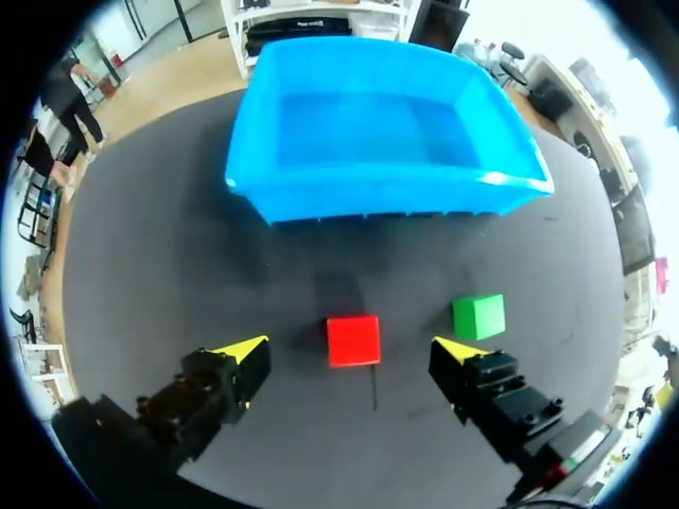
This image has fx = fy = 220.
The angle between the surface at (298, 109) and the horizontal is 4°.
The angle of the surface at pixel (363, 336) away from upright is 88°.
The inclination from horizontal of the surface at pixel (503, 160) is 88°.
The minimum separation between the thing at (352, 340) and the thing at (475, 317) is 0.066 metres.
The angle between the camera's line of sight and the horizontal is 77°.
